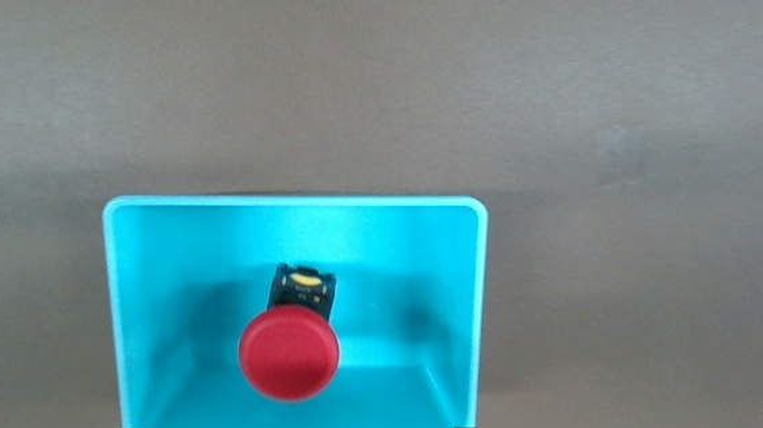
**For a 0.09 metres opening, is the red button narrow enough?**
Yes

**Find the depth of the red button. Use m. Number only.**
0.196

